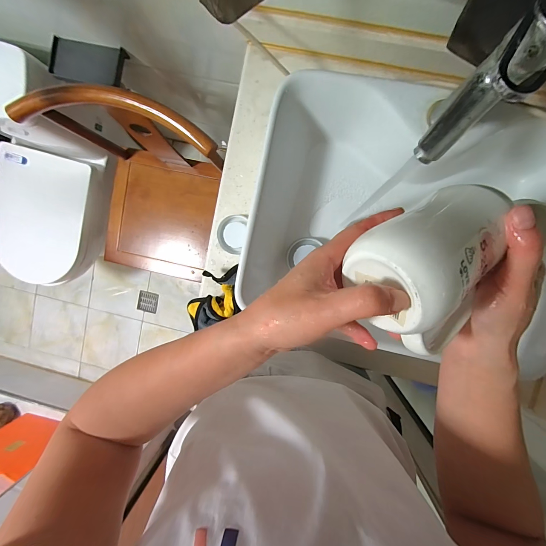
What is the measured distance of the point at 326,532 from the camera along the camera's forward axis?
0.539 ft

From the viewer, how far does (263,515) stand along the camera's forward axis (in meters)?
0.173

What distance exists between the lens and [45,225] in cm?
114.0

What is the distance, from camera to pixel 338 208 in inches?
19.52

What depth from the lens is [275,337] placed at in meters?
0.184

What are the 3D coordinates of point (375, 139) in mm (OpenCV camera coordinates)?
(157, -206, 423)

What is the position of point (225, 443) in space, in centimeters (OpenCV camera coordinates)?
(-4.5, 16.5, 26.4)

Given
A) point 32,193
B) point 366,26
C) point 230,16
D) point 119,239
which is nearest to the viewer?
point 230,16

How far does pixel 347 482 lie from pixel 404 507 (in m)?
0.043

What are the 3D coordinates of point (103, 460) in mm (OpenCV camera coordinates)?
(-137, 151, 220)

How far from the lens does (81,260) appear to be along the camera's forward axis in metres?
0.982

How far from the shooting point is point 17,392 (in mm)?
1309

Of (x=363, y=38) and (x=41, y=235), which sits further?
(x=41, y=235)

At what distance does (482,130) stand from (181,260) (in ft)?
2.618

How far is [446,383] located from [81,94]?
740 millimetres

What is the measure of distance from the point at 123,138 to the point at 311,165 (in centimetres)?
80.1

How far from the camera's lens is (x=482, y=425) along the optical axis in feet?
0.808

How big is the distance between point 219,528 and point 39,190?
134.5cm

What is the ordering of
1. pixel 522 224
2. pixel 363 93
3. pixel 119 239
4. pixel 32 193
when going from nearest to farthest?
pixel 522 224, pixel 363 93, pixel 119 239, pixel 32 193

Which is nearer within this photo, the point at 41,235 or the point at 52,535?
the point at 52,535

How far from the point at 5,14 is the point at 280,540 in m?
1.007

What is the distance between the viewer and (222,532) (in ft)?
0.544

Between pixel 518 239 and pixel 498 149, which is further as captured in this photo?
pixel 498 149
